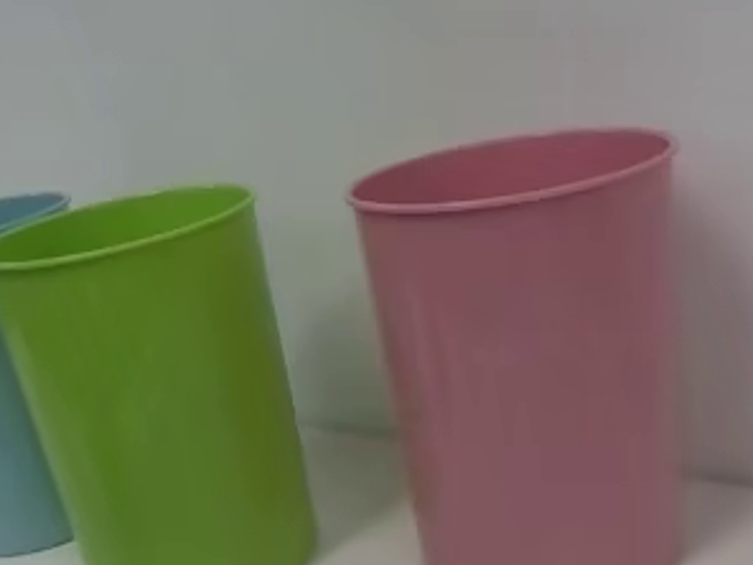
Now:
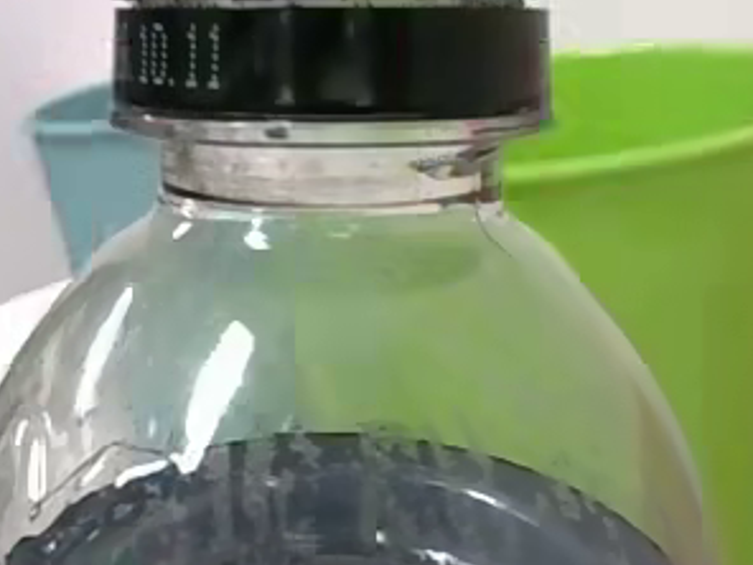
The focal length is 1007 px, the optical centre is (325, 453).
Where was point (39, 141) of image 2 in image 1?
out of view
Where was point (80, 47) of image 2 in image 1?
out of view
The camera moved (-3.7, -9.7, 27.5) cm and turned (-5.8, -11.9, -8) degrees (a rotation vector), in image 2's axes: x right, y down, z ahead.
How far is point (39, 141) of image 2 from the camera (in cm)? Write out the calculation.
Same point in image 1: out of view, so can't triangulate
Estimated depth ≈ 39.3 cm
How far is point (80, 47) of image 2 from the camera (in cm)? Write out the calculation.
Same point in image 1: out of view, so can't triangulate
Estimated depth ≈ 86.6 cm
